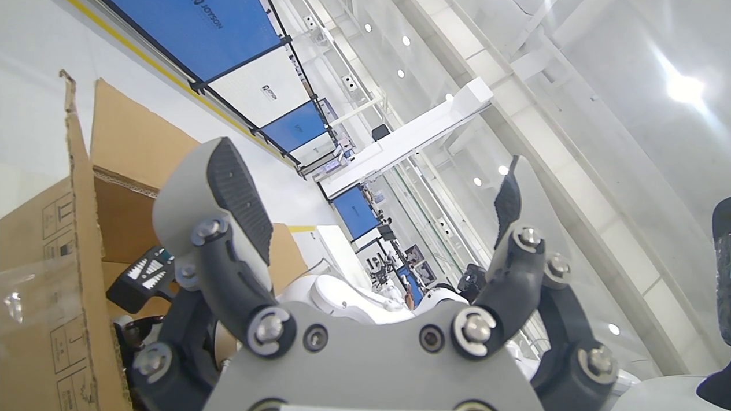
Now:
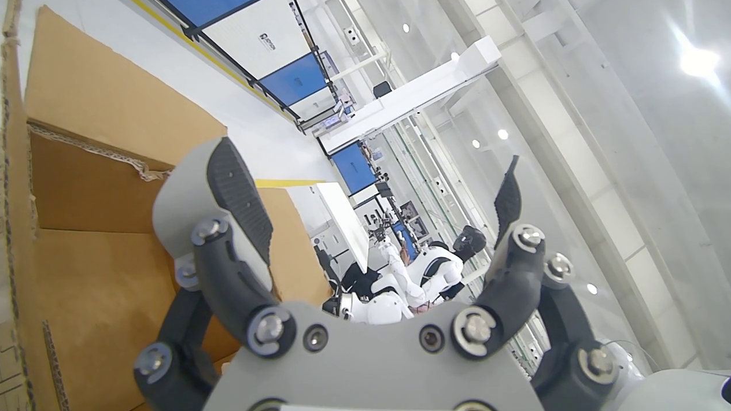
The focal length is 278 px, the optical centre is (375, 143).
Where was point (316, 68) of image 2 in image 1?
[315, 115]
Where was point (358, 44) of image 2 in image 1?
[356, 91]
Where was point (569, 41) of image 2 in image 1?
[557, 77]
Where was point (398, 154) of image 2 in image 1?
[400, 195]
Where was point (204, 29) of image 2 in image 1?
[210, 83]
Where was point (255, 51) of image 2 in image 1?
[258, 102]
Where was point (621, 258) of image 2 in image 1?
[638, 292]
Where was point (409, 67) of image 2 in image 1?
[406, 110]
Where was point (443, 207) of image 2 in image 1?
[449, 249]
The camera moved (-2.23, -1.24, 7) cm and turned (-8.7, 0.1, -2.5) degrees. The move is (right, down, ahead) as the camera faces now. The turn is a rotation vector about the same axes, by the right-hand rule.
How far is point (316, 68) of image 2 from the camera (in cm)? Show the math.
Same point in image 1: (315, 115)
Lens distortion: small
With the camera's turn undone = (315, 115) rotated by (8.7, -0.1, 2.5) degrees = (315, 69)
Parallax in x = 315 − 316 = -1 px, too small to triangulate
Depth by eye ≈ 464.4 cm
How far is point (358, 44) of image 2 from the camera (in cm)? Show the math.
Same point in image 1: (356, 91)
Lens distortion: small
With the camera's turn undone = (356, 91) rotated by (8.7, -0.1, 2.5) degrees = (358, 45)
Parallax in y = 45 − 44 = 1 px, too small to triangulate
Depth by eye ≈ 895.3 cm
